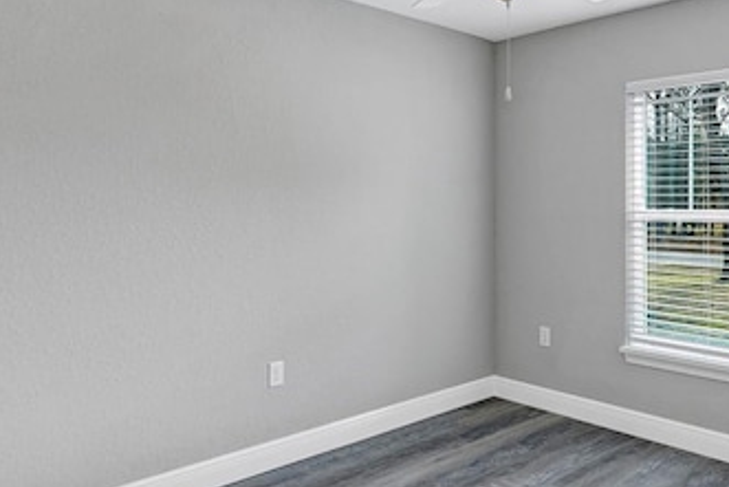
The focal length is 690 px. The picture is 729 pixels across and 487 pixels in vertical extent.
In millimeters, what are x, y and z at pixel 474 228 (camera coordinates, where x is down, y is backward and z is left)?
(-101, -4401, -726)

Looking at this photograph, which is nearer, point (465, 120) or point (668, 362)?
point (668, 362)

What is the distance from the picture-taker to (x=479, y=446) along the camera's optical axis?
367 centimetres

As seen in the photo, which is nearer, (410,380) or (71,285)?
(71,285)

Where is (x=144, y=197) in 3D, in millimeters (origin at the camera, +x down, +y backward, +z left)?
(-204, -3100, 907)

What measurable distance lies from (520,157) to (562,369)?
53.0 inches

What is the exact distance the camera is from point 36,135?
2822 mm

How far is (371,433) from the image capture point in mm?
3903

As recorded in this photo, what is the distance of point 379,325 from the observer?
3.96 metres

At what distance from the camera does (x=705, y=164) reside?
3377 mm

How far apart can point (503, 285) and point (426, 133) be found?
3.79 feet

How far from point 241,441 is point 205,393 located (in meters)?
0.32

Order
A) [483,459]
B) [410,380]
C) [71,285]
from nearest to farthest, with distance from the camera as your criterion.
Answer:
[71,285]
[483,459]
[410,380]

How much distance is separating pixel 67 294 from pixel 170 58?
1066 millimetres

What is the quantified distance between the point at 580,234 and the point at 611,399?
0.97m

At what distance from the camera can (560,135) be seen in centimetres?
404

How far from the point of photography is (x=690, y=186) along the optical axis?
345cm

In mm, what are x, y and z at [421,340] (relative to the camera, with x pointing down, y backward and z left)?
(576, -4161, -362)

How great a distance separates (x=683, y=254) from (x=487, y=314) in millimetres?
1398

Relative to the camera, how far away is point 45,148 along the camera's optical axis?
112 inches

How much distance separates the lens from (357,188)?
3826 millimetres

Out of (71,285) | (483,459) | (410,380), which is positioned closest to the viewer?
(71,285)
